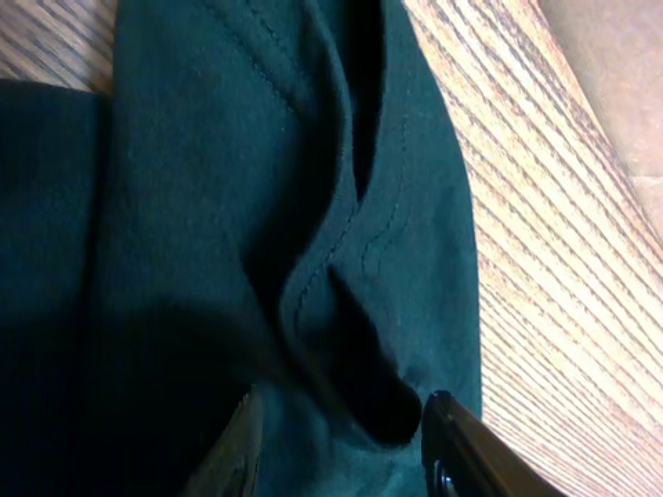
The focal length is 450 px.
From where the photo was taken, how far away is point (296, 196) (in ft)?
0.359

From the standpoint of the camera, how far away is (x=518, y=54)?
0.484 ft

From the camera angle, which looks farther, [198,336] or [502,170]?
[502,170]

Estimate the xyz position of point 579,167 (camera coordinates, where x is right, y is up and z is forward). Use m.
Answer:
(0.097, 0.032, 0.172)

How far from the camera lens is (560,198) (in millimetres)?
170

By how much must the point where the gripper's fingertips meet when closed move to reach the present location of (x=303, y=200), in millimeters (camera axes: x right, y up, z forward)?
(-9, 46, 15)

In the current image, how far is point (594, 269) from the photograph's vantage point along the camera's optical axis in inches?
7.44

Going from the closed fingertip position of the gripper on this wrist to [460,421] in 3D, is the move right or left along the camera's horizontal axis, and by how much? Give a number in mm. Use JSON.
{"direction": "right", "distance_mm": 20}

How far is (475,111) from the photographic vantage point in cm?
14.2

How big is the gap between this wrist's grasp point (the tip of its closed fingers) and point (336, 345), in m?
0.024

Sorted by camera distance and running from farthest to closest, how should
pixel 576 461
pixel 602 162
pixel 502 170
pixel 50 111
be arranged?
pixel 576 461 → pixel 602 162 → pixel 502 170 → pixel 50 111

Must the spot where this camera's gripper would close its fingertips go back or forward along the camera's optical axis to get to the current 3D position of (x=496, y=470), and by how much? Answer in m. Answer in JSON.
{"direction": "back", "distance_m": 0.036}

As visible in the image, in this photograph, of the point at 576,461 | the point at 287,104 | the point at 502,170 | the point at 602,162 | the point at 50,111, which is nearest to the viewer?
the point at 50,111

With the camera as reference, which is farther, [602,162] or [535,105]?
[602,162]

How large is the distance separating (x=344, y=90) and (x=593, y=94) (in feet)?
0.380

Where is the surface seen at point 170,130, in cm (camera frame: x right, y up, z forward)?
(-3.3, 2.4, 9.3)

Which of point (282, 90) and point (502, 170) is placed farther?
point (502, 170)

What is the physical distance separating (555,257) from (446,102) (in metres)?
0.081

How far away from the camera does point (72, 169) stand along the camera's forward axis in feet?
0.289

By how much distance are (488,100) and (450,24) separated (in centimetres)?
2.7

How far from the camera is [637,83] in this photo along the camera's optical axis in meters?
0.150

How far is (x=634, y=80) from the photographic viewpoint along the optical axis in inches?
5.92

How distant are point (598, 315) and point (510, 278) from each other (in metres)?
0.067

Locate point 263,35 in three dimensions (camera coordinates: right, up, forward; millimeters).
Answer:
(-15, 46, 98)

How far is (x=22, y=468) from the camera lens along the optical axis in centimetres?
9.1

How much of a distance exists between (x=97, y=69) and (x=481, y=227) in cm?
11.8

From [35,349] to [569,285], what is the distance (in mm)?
182
